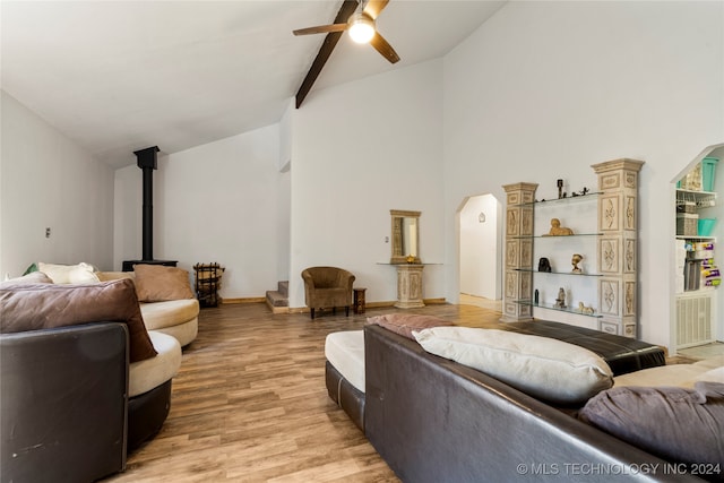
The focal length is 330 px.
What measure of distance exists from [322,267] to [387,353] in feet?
13.9

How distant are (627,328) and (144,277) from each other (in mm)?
5483

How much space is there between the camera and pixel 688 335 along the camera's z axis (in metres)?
3.70

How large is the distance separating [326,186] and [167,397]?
4.35m

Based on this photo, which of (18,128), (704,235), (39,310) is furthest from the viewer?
(704,235)

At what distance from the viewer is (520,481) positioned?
0.86 metres

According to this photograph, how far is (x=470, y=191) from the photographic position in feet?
20.1

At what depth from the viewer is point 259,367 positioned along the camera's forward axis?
3.05 metres

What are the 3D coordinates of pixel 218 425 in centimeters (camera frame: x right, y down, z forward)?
(-90, 116, 206)

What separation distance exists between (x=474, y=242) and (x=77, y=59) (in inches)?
283

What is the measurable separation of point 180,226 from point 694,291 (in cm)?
777

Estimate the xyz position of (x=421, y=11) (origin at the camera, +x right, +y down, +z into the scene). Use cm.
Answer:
(84, -325, 464)

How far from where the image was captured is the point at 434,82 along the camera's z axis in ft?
22.1

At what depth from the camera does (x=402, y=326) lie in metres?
1.62

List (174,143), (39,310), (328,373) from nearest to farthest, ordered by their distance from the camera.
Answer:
1. (39,310)
2. (328,373)
3. (174,143)

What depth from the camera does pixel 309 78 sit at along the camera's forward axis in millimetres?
4801

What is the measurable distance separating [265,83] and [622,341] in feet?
16.3

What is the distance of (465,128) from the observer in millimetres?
6242

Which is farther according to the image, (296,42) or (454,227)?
(454,227)

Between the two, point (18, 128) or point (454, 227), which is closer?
point (18, 128)

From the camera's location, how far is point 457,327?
1402 millimetres

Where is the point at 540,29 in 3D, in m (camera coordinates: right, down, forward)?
(2.60, -3.09, 4.80)
